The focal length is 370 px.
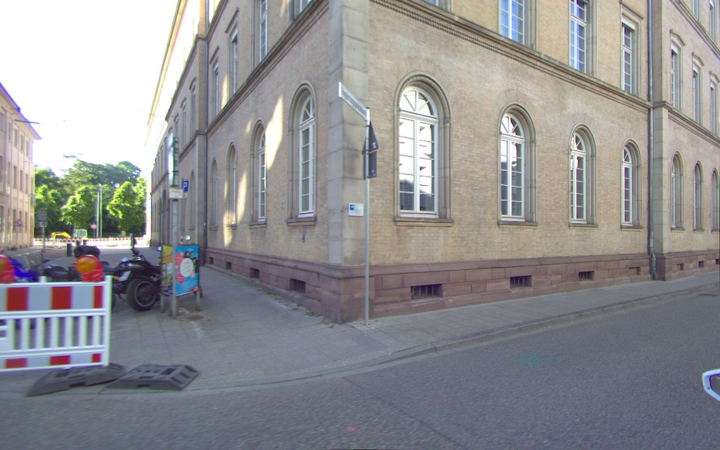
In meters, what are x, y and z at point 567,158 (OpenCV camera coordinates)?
(5.73, -1.86, 10.35)

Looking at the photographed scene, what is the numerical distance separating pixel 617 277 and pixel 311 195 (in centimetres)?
1027

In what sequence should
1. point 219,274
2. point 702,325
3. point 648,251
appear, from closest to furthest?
point 702,325 < point 219,274 < point 648,251

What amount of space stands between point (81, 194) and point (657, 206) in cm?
8264

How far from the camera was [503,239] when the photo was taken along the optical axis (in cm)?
886

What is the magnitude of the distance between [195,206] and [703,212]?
75.5 ft

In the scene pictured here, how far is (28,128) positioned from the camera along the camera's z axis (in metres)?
41.9

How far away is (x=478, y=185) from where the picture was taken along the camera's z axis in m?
8.38

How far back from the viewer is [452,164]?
7899mm

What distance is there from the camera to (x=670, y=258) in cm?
1366

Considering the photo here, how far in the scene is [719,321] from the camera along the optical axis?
6.81 meters

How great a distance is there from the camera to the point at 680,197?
48.2ft

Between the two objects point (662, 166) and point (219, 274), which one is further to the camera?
point (662, 166)

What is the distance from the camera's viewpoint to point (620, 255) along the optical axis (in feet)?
39.4

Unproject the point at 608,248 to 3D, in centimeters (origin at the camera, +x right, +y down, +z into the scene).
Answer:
(776, 63, 1168)

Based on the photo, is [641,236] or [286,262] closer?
[286,262]

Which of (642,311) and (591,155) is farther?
(591,155)

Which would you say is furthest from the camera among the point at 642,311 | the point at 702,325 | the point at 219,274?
the point at 219,274

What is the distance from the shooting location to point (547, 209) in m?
9.88

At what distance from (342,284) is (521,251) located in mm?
5239

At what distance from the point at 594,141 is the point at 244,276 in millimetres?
11267

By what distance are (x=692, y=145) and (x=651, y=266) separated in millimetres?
6871

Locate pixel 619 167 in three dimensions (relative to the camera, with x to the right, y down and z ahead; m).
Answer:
(8.79, -1.97, 12.62)
